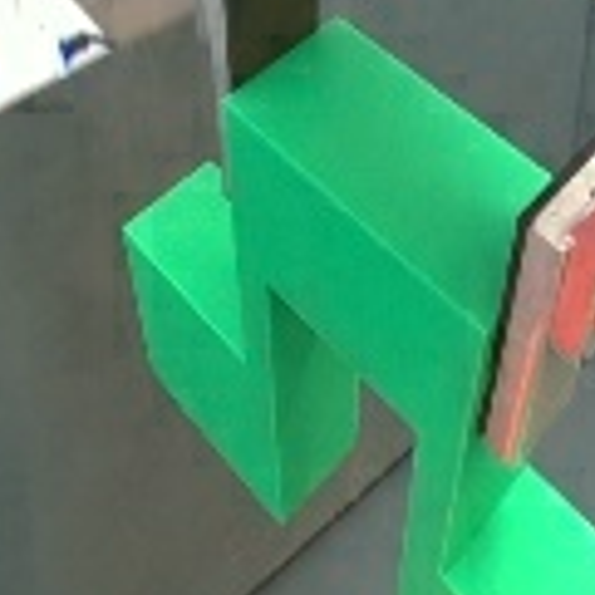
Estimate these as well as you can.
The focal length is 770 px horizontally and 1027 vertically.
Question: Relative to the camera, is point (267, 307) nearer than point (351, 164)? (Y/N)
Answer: N.

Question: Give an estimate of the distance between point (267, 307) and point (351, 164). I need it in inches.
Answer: The distance from point (267, 307) to point (351, 164) is 1.6 in.

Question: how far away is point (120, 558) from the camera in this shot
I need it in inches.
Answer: In camera coordinates, point (120, 558) has a depth of 14.0 in.

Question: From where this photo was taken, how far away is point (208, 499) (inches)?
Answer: From where the picture was taken, point (208, 499) is about 14.9 in away.

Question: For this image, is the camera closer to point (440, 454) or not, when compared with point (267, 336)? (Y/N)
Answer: Y.

